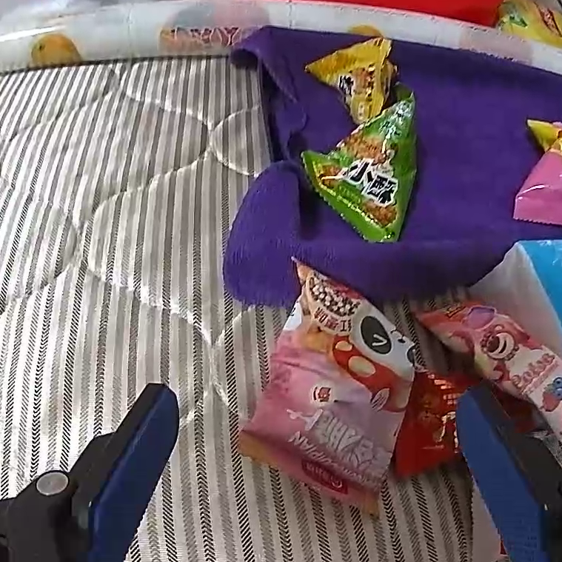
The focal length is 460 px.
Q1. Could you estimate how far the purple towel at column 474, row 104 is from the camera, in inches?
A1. 13.9 in.

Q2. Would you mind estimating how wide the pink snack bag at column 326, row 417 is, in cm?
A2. 5.6 cm.

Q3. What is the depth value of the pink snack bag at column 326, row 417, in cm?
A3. 15.5 cm.

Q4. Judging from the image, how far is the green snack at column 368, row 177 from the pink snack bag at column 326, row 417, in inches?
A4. 5.3 in.

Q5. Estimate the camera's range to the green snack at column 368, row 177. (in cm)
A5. 24.0 cm.

